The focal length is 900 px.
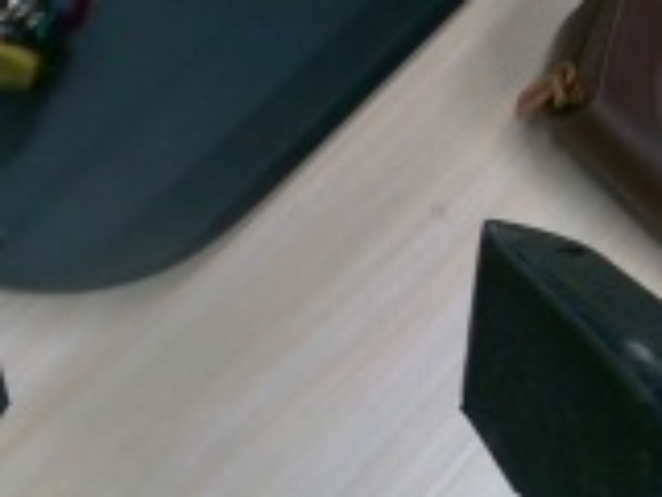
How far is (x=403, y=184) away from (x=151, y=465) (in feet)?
0.418

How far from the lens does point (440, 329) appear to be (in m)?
0.319

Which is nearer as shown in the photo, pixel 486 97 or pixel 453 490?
pixel 453 490

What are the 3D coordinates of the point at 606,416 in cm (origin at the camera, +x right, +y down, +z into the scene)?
(2.2, 1.4, 8.2)

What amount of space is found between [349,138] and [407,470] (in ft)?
0.367

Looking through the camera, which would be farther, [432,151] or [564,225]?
[564,225]

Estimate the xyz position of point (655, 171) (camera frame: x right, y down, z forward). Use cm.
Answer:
(10.4, -2.5, 32.3)

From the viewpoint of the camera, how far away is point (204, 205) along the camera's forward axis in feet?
0.935

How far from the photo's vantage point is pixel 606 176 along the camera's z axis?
1.079 feet

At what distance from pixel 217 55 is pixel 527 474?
0.720 ft

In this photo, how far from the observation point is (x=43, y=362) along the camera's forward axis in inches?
10.14

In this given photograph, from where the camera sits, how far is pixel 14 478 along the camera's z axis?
251mm

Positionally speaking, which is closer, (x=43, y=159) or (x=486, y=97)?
(x=43, y=159)

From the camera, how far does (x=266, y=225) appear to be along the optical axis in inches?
11.59

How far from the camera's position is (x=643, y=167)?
12.67 inches

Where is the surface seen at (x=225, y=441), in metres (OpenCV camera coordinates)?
(-0.034, 0.060, 0.281)

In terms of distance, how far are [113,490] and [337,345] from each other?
8.6 centimetres

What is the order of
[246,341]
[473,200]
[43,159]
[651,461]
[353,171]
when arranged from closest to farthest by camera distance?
[651,461], [43,159], [246,341], [353,171], [473,200]

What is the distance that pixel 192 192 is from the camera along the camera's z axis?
28.4 centimetres

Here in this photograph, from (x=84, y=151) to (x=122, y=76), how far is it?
0.027m

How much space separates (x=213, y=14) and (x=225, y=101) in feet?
0.095

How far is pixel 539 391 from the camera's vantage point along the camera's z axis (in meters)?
0.093

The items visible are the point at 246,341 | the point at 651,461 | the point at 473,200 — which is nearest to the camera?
the point at 651,461
